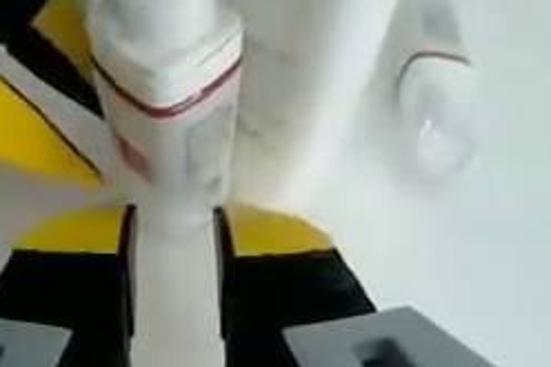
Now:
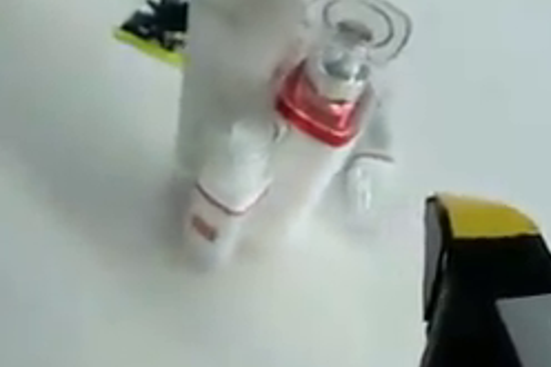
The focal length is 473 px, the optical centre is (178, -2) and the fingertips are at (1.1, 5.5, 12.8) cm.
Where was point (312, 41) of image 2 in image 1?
out of view
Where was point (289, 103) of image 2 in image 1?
out of view
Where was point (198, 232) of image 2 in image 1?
[131, 167]
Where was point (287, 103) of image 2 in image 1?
out of view
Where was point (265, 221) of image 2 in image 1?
[248, 148]
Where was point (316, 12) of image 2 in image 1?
out of view
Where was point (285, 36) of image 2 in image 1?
out of view
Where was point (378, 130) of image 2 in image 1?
[445, 18]
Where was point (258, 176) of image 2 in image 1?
[199, 26]
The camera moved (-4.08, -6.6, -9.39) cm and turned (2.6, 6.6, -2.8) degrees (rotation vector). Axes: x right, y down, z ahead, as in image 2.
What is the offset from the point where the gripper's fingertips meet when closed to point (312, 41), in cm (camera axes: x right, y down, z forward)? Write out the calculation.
Same point in image 1: out of view, so can't triangulate
Depth by eye ≈ 17.4 cm
Right of the camera ≈ 5.1 cm
Down from the camera ≈ 1.6 cm
Offset = (right, down, depth) − fingertips = (5.1, 1.6, 17.4) − (1.1, 5.5, 12.8) = (4.0, -3.9, 4.6) cm
Would the fingertips close on that exact spot? no
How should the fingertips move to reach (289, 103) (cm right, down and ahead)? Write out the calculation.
Same point in image 1: out of view, so can't triangulate
Depth by eye ≈ 18.1 cm
Right of the camera ≈ 4.4 cm
Down from the camera ≈ 4.2 cm
Offset = (right, down, depth) − fingertips = (4.4, 4.2, 18.1) − (1.1, 5.5, 12.8) = (3.3, -1.3, 5.3) cm
Would the fingertips close on that exact spot? no
